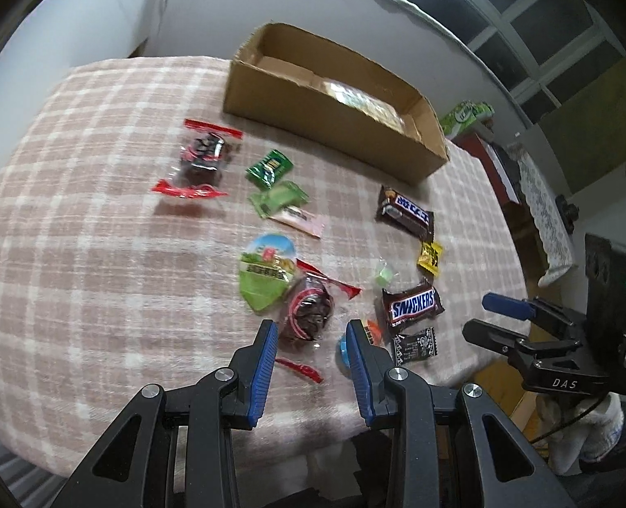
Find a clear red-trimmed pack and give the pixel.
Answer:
(307, 312)

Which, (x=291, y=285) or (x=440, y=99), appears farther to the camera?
(x=440, y=99)

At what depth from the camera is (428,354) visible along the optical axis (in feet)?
0.665

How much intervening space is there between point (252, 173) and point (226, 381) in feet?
0.550

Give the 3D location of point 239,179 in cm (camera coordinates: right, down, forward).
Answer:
(-6.0, -6.2, 19.6)

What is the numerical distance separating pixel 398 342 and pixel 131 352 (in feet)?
0.670

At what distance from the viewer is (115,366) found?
4.30 inches

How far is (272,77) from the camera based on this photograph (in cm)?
17.3

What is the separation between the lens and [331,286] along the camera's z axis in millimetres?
190

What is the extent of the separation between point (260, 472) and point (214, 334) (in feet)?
0.341

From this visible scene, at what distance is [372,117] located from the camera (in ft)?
0.669

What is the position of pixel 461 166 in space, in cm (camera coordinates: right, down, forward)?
(28.5, -17.1, 40.4)

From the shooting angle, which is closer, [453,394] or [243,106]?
[453,394]

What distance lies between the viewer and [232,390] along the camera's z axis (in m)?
0.071

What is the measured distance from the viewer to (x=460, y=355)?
230 mm

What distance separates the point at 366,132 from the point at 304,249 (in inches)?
5.25

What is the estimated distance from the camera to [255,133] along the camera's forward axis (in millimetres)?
219

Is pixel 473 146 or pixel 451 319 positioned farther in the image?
pixel 473 146
